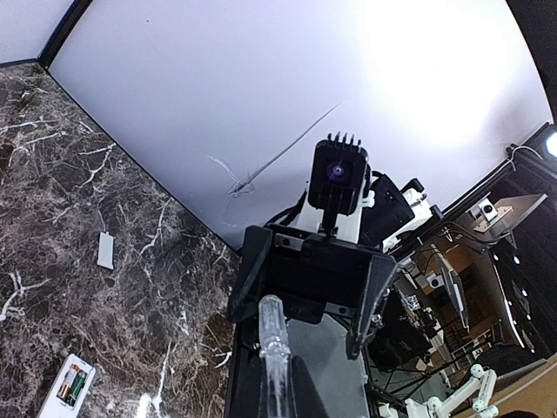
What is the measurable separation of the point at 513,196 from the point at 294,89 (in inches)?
25.95

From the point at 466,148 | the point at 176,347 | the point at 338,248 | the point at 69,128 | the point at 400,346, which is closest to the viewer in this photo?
the point at 338,248

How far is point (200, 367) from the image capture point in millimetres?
408

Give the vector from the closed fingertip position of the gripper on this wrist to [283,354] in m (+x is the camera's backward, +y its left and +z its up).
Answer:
(-0.011, -0.002, 0.000)

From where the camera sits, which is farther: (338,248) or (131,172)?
(131,172)

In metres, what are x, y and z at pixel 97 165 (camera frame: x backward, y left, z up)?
(-0.494, 0.326, 0.083)

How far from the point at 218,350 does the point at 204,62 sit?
565 millimetres

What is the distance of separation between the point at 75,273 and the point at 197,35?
1.674ft

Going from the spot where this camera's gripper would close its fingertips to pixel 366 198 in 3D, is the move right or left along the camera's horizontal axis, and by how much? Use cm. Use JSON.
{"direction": "right", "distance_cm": 9.0}

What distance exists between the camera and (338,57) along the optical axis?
0.562 metres

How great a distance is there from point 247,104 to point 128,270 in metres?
0.413

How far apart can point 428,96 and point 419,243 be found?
38.0cm

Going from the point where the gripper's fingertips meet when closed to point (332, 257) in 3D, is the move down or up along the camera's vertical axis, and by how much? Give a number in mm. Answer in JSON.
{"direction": "up", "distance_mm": 19}

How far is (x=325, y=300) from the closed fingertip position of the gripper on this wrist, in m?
0.141

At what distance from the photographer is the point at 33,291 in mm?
270

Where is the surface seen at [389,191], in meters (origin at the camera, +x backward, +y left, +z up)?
(-0.274, -0.114, 0.018)

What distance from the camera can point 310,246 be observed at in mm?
218

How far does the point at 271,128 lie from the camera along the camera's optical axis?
0.642 meters

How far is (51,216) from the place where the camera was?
0.351 metres

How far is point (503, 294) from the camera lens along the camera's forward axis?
4053 millimetres

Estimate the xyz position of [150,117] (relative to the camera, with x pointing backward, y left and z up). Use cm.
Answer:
(-62.8, 27.9, 21.2)

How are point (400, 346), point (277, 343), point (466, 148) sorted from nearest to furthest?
1. point (277, 343)
2. point (466, 148)
3. point (400, 346)

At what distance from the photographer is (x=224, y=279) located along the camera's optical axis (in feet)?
1.991

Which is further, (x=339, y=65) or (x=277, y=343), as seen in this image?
(x=339, y=65)

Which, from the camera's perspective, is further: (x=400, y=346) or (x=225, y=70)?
(x=400, y=346)

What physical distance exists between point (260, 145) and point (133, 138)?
0.306 m

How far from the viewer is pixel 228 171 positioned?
0.690 metres
